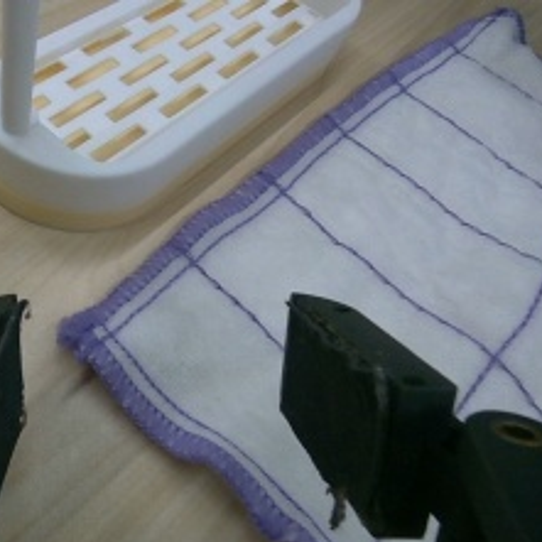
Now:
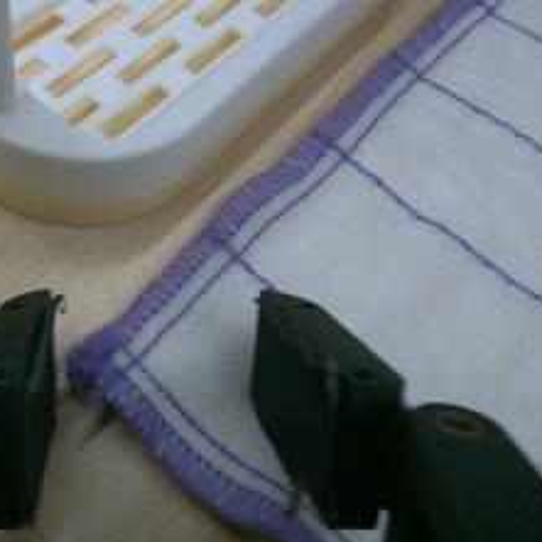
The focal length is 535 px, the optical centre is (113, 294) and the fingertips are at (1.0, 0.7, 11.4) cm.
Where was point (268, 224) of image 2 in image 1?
[220, 239]
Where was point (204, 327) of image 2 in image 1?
[166, 313]
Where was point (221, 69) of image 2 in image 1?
[189, 116]
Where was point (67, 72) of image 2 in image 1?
[66, 108]
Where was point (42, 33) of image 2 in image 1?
[48, 75]
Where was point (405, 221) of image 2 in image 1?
[326, 245]
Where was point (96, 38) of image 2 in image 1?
[91, 83]
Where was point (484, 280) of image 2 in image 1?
[383, 294]
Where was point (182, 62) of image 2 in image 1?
[158, 108]
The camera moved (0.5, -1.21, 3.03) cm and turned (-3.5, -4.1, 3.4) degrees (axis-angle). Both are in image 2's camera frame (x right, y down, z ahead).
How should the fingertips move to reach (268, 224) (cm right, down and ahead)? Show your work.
Same point in image 1: (220, 239)
Lens distortion: small
With the camera's turn undone = (220, 239) rotated by (3.5, 4.1, -3.4) degrees = (257, 197)
Shift in y = 197 - 224 = -27 px
Pixels from centre = 197 - 294 = -97 px
Depth = (focal length * move down - pixels from centre * move ahead) / shift = (535 * (-1.21) - (-97) * 3.03) / (-27) = (-647.35 - (-293.91)) / (-27) = -353.44 / (-27) = 13.1 cm
Right of the camera = (x - centre x) * depth / focal length = (268 - 113) * 13.1 / 535 = 3.8 cm
Down from the camera = (y - centre y) * depth / focal length = (224 - 294) * 13.1 / 535 = -1.7 cm
Offset = (right, down, depth) - fingertips = (3.8, -1.7, 13.1) - (1.0, 0.7, 11.4) = (2.8, -2.4, 1.7) cm
Between the fingers? no
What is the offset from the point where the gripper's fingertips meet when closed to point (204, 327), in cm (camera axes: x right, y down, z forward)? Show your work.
Same point in image 1: (166, 313)
Lens distortion: small
With the camera's turn undone = (166, 313) rotated by (3.5, 4.1, -3.4) degrees = (205, 276)
Shift in y = 276 - 327 = -51 px
Pixels from centre = 276 - 294 = -18 px
Depth = (focal length * move down - pixels from centre * move ahead) / shift = (535 * (-1.21) - (-18) * 3.03) / (-51) = (-647.35 - (-54.54)) / (-51) = -592.81 / (-51) = 11.6 cm
Right of the camera = (x - centre x) * depth / focal length = (204 - 113) * 11.6 / 535 = 2.0 cm
Down from the camera = (y - centre y) * depth / focal length = (327 - 294) * 11.6 / 535 = 0.7 cm
Offset = (right, down, depth) - fingertips = (2.0, 0.7, 11.6) - (1.0, 0.7, 11.4) = (1.0, 0.0, 0.2) cm
Between the fingers? yes
